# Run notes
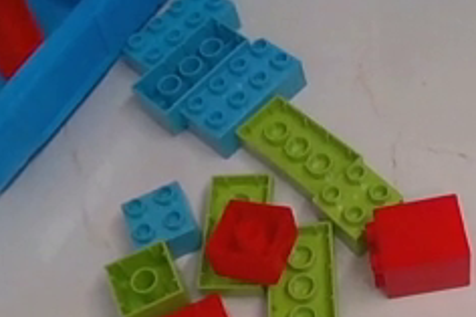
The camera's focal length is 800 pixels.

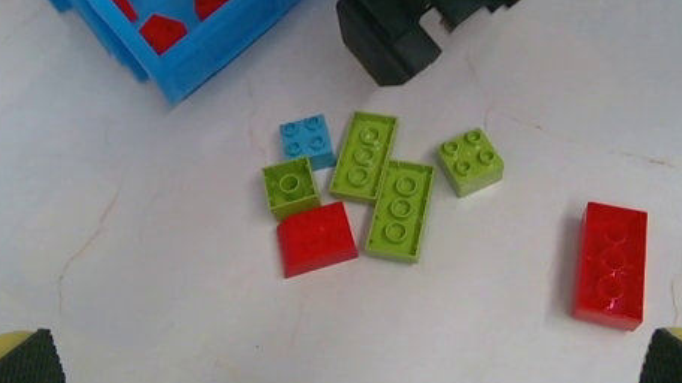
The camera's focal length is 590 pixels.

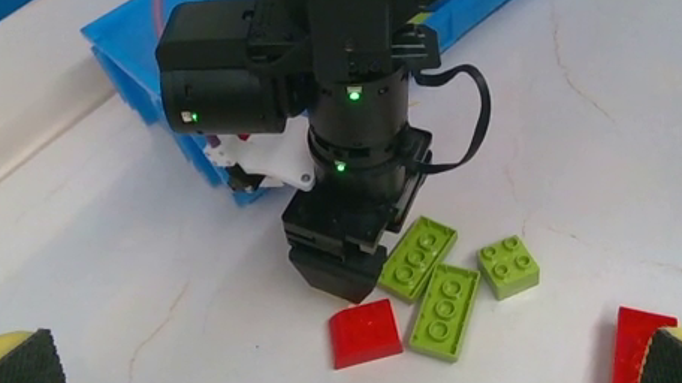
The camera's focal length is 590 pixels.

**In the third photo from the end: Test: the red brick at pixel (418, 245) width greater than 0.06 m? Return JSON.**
{"answer": false}

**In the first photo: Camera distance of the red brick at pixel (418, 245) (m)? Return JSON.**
{"answer_m": 0.35}

